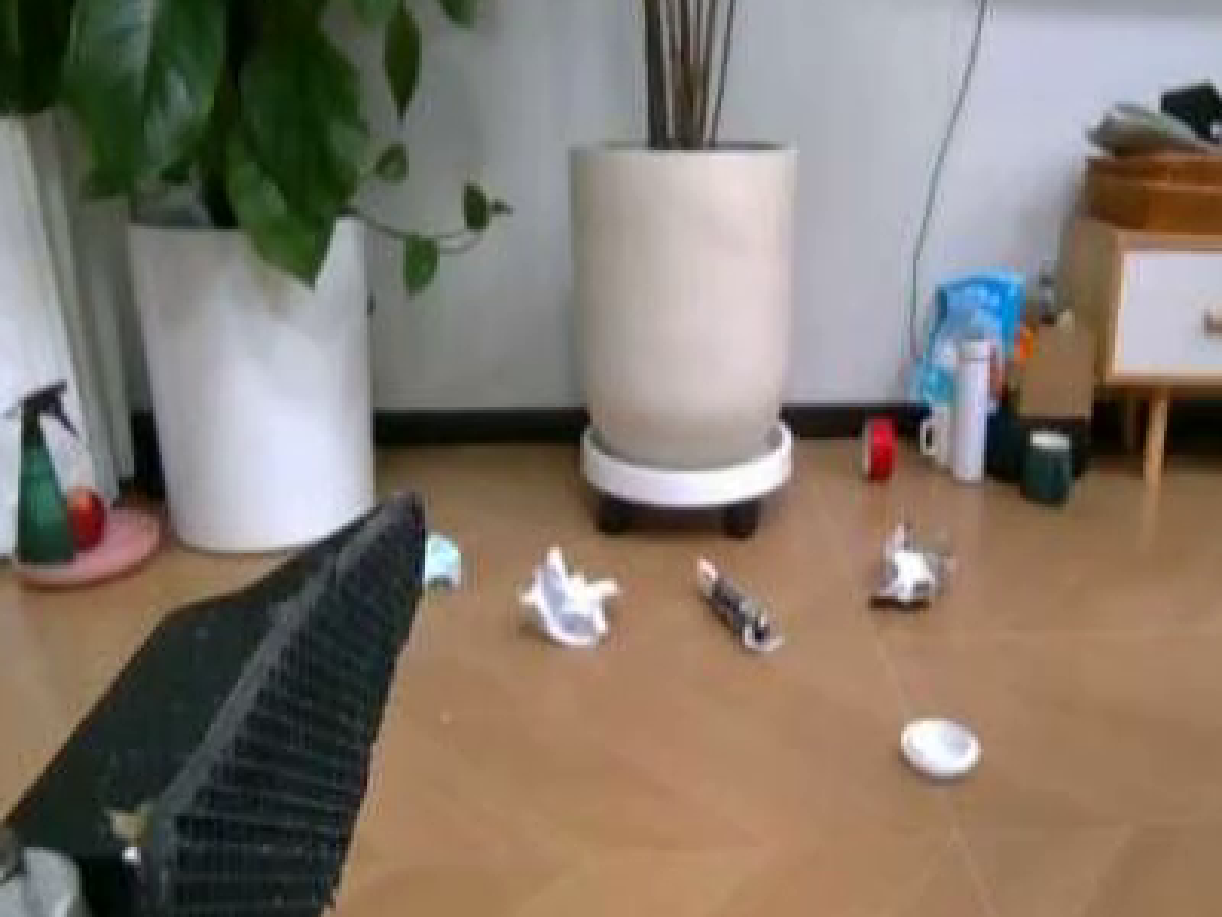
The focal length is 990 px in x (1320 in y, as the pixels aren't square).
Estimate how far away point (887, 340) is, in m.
2.199
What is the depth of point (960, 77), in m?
2.094
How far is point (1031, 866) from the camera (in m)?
1.045
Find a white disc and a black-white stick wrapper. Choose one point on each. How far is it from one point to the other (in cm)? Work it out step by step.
White disc: at (939, 750), depth ≈ 119.2 cm
Black-white stick wrapper: at (737, 606), depth ≈ 145.3 cm
Gap across the image ≈ 27.0 cm
Depth gap = 145.3 - 119.2 = 26.1 cm
Distance = sqrt(gap across the image^2 + depth gap^2) = sqrt(27.0^2 + 26.1^2) = 37.6 cm
